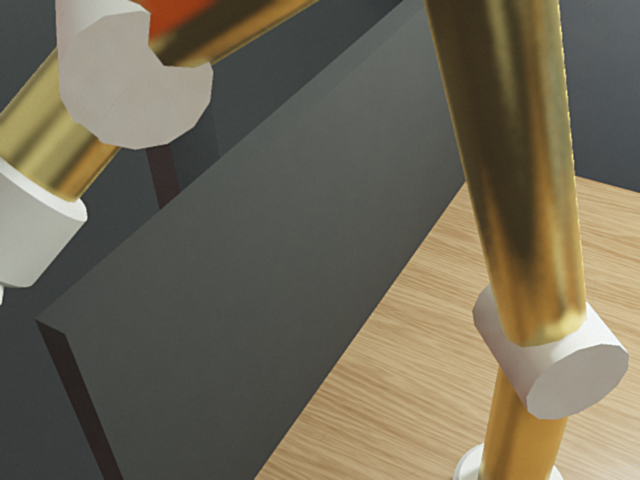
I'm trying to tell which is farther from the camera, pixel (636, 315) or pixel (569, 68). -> Pixel (569, 68).
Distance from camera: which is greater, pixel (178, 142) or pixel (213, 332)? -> Pixel (178, 142).
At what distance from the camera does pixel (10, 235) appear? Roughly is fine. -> Approximately 30 cm.
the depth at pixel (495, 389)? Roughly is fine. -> Approximately 46 cm.
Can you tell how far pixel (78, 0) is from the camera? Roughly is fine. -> Approximately 30 cm.
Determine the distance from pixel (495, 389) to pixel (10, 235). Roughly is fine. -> Approximately 30 cm.
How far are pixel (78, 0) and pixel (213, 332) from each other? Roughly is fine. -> Approximately 22 cm.
